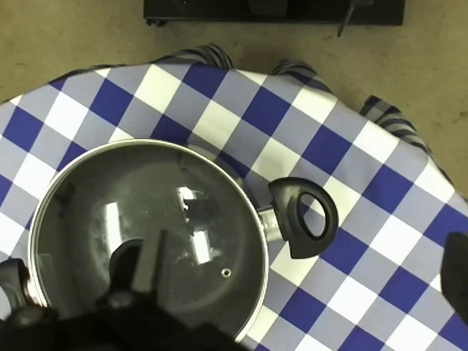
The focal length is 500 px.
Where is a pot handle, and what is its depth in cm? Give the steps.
Position in the image: (288, 187)
Edges: (295, 177), (318, 253)
Span in pixels = sqrt((318 - 295)^2 + (253 - 177)^2) = 79 px
Real span: about 7.7 cm
Distance from the camera = focal length * real span / span in pixels = 500 * 7.7 / 79 = 48.7 cm
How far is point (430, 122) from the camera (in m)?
1.258
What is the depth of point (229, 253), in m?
0.599
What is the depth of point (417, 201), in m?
0.563
